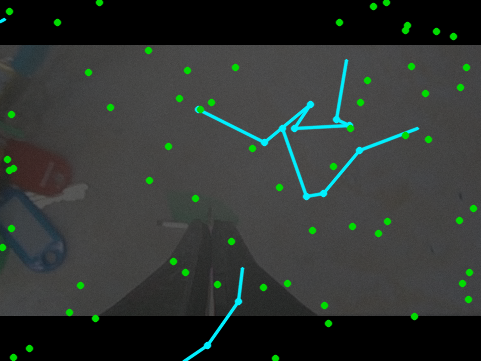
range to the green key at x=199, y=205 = 26.4 centimeters.
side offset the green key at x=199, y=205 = Left 1.1 centimeters.
